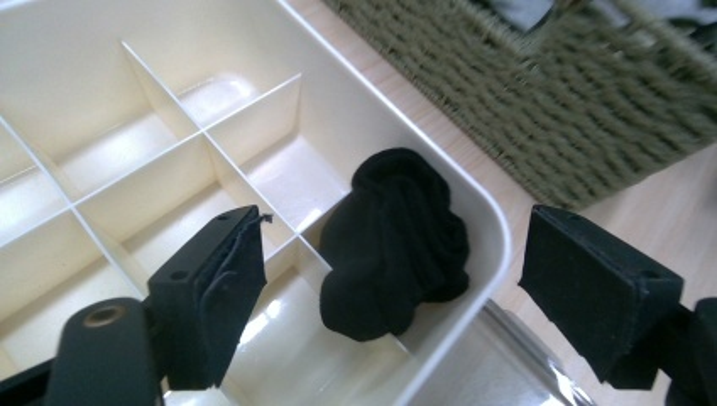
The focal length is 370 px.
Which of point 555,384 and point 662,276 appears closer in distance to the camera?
point 662,276

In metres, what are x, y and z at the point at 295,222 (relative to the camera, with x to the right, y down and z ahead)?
(-0.035, 0.011, 0.203)

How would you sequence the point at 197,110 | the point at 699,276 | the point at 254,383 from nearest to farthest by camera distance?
1. the point at 254,383
2. the point at 197,110
3. the point at 699,276

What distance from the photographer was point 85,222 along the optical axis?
0.445 feet

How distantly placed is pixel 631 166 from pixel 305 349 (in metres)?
0.193

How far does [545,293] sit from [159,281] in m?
0.084

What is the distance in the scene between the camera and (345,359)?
180mm

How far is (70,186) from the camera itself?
180mm

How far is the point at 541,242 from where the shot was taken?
3.51 inches

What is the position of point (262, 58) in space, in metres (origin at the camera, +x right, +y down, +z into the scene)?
(-0.053, -0.080, 0.201)

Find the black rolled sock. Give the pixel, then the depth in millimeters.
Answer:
(393, 244), 133 millimeters

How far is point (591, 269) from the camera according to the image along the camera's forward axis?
7.4 cm

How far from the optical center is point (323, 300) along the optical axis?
0.426ft

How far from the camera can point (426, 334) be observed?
14.1 centimetres

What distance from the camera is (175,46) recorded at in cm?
19.4

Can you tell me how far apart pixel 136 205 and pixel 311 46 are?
10.7cm

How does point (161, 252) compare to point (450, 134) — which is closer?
point (161, 252)

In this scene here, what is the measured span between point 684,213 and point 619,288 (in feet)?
0.937
